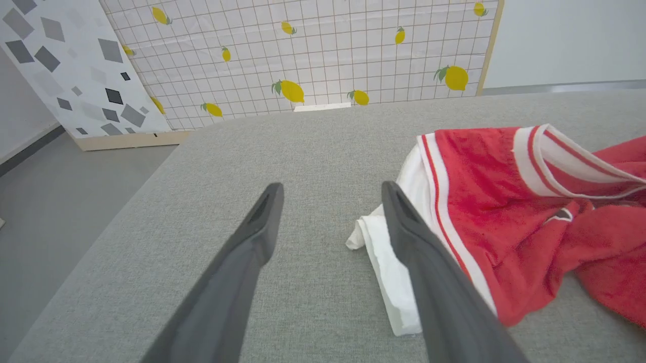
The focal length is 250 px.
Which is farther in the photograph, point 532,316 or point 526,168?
point 526,168

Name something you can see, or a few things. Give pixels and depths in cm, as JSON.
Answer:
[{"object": "wood-framed grid panel", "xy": [303, 56], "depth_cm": 85.3}]

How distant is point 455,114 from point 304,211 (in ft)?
0.897

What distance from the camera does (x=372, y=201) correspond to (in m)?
0.250

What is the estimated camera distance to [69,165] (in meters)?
1.198

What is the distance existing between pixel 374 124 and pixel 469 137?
171 mm

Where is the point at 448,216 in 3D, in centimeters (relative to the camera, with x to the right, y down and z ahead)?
(10.6, 3.7, 20.2)

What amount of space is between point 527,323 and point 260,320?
18.8 centimetres

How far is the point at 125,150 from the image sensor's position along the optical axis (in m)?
1.211

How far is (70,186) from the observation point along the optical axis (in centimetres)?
105.0

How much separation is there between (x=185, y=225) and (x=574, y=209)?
1.159ft

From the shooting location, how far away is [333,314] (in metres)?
0.180

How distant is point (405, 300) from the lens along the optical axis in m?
0.165

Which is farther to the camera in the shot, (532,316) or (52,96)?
(52,96)

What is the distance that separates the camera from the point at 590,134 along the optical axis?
28.6 centimetres

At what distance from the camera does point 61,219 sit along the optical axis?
35.52 inches

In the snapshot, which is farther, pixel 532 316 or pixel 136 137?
pixel 136 137

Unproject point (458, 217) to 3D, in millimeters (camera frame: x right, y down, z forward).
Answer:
(114, 37, 202)
